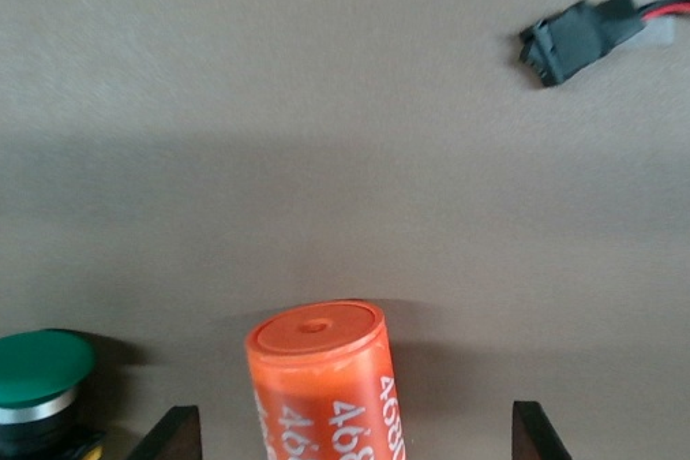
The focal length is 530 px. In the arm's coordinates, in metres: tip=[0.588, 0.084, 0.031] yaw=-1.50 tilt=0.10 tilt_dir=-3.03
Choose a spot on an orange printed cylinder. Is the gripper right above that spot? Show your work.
Orange printed cylinder: pixel (329, 414)
Going straight down, the gripper lands at: (359, 416)
Offset right in the image: about -0.009 m
Offset up in the image: about 0.006 m
Image right, in the arm's axes = (cos(yaw), sin(yaw)) = (cos(-1.50), sin(-1.50)) = (0.071, -0.997)
Image up, in the arm's axes = (-sin(yaw), cos(yaw)) = (0.997, 0.071)
Move = offset right * image right + offset up * image up = -0.009 * (0.071, -0.997) + 0.006 * (0.997, 0.071) = (0.005, 0.009) m
New position = tip + move = (0.588, 0.084) + (0.005, 0.009) = (0.593, 0.093) m
Distance to move = sqrt(0.005^2 + 0.009^2) = 0.010 m
Lined up (within 0.02 m)? 0.010 < 0.02, so yes
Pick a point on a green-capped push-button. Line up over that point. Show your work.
Green-capped push-button: pixel (22, 393)
Going straight down, the gripper lands at: (359, 416)
Offset right in the image: about -0.112 m
Offset up in the image: about 0.003 m
Image right, in the arm's axes = (cos(yaw), sin(yaw)) = (cos(-1.50), sin(-1.50)) = (0.071, -0.997)
Image up, in the arm's axes = (-sin(yaw), cos(yaw)) = (0.997, 0.071)
Move = offset right * image right + offset up * image up = -0.112 * (0.071, -0.997) + 0.003 * (0.997, 0.071) = (-0.005, 0.112) m
New position = tip + move = (0.588, 0.084) + (-0.005, 0.112) = (0.583, 0.196) m
Distance to move = sqrt((-0.005)^2 + 0.112^2) = 0.112 m
Lined up to begin with (within 0.02 m)? 0.112 >= 0.02, so no
